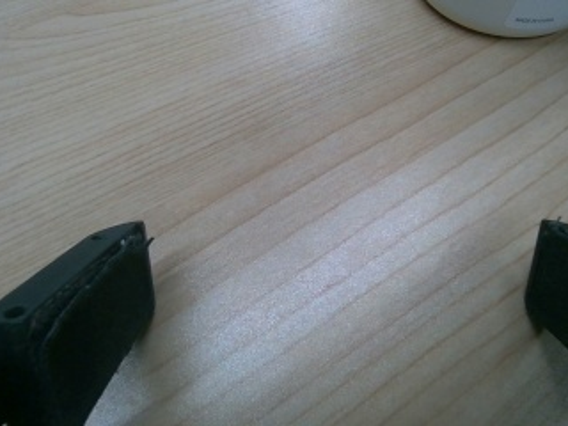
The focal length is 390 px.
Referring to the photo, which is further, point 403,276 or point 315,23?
point 315,23

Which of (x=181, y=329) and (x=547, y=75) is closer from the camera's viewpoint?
(x=181, y=329)

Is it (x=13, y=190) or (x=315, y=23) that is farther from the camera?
(x=315, y=23)

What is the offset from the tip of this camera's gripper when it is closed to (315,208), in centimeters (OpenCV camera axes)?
(-0.4, -0.9, 0.5)

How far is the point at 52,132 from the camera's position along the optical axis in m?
0.130

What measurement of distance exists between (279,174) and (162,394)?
7.0 cm

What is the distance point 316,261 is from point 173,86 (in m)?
0.081

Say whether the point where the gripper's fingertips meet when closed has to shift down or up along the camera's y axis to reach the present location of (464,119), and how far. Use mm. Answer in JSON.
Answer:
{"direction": "up", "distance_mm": 40}

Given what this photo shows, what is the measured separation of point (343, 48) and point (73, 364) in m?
0.131

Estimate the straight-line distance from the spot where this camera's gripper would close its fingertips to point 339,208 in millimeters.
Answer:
11

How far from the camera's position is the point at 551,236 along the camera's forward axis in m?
0.079

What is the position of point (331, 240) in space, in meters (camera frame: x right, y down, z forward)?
(0.014, 0.008, 0.114)

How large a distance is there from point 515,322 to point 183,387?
0.296ft

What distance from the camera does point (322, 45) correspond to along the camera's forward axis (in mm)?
145

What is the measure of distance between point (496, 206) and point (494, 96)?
4.4cm

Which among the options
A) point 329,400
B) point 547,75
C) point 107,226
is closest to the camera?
point 329,400

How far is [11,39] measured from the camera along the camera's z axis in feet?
0.484

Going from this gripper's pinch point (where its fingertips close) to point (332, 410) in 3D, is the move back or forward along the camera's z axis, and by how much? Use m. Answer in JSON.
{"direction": "back", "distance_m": 0.017}

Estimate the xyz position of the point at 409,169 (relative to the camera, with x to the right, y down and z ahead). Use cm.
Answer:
(4.0, -1.4, 12.3)

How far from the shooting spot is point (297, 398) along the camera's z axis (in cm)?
9.7

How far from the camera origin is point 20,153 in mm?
127

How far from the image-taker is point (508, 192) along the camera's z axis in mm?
119

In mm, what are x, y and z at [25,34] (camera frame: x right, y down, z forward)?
(-98, -68, 149)

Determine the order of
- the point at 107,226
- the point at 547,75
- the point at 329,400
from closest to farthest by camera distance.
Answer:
the point at 329,400 → the point at 107,226 → the point at 547,75

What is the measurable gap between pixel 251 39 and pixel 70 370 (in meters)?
0.125

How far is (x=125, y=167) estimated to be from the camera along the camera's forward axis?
0.409 feet

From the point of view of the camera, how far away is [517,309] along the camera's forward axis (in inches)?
4.10
